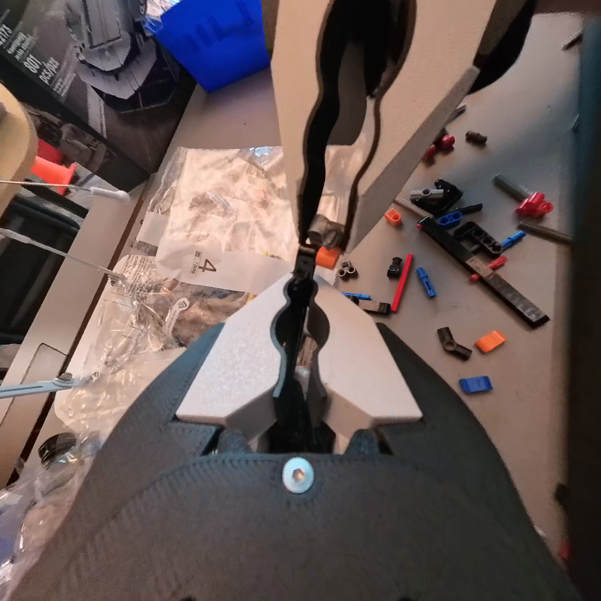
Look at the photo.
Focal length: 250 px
<question>How far does pixel 234,198 lie from the point of view of this shot?</question>
<answer>Roughly 0.270 metres</answer>
<question>What depth does the camera see pixel 279,164 at?</question>
<answer>Roughly 0.251 metres</answer>
<question>I'd like the distance from the camera to pixel 6,493.</question>
<answer>Roughly 0.241 metres</answer>
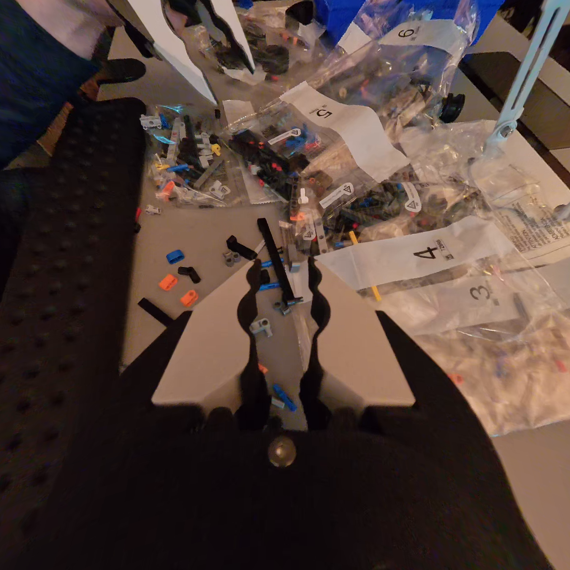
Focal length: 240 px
<question>How far does pixel 373,269 lie from the point of view of this shot?</question>
<answer>Roughly 0.212 metres</answer>
<question>What depth does the camera see pixel 363,244 at?</question>
<answer>Roughly 0.217 metres</answer>
<question>I'd like the distance from the camera to pixel 210,211.</question>
<answer>Roughly 0.265 metres</answer>
